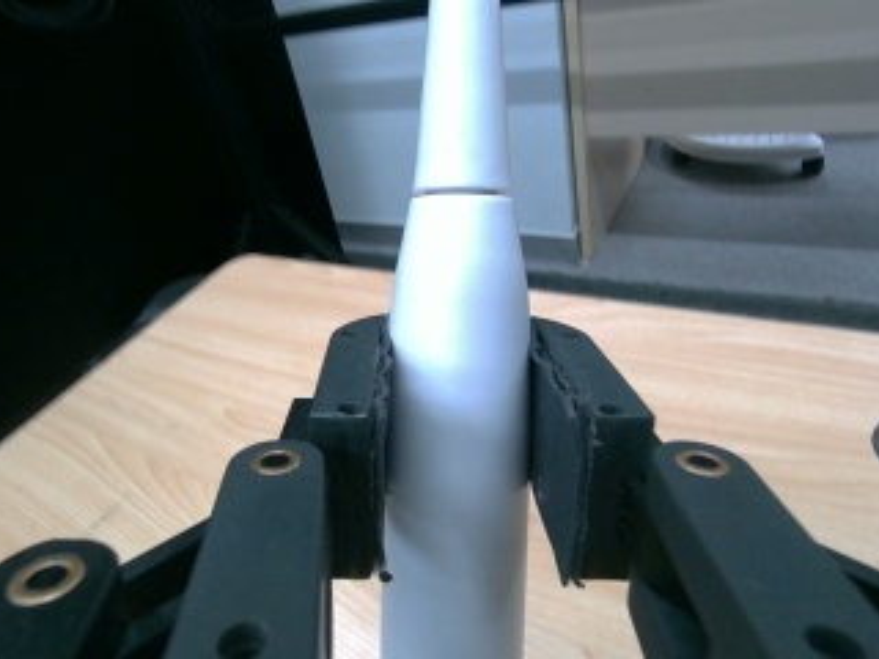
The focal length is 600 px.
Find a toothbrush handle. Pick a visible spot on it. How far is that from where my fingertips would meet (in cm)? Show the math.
Where the fingertips would meet: pixel (452, 363), depth ≈ 11.2 cm
Toothbrush handle: pixel (457, 413), depth ≈ 9.1 cm
Ahead = object depth − fingertip depth = 9.1 − 11.2 = -2.1 cm
Right of the fingertips ≈ -0.1 cm
Down from the fingertips ≈ 0.6 cm
Straight-line distance = √(ahead² + right² + down²) = √((-2.1)² + (-0.1)² + 0.6²) = 2.2 cm
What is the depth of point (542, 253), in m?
1.556
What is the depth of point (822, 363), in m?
0.336
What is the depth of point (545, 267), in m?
1.531
